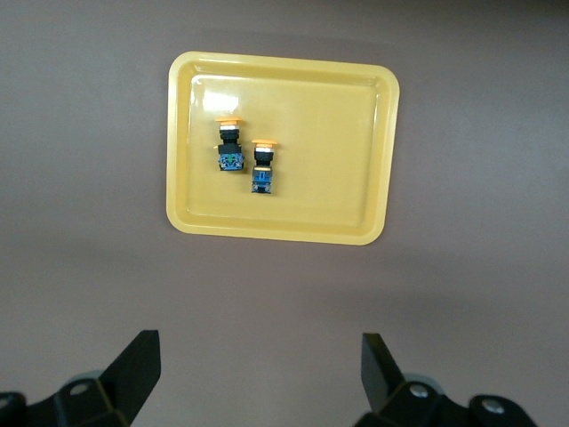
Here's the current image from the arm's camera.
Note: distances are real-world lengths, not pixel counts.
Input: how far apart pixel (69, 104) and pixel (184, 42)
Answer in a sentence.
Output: As the crow flies, pixel (69, 104) to pixel (184, 42) is 8.0 in.
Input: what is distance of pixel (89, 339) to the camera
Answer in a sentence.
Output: From where the picture was taken, pixel (89, 339) is about 23.1 in away.
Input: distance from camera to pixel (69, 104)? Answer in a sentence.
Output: Relative to the camera, pixel (69, 104) sits at a depth of 20.7 in.
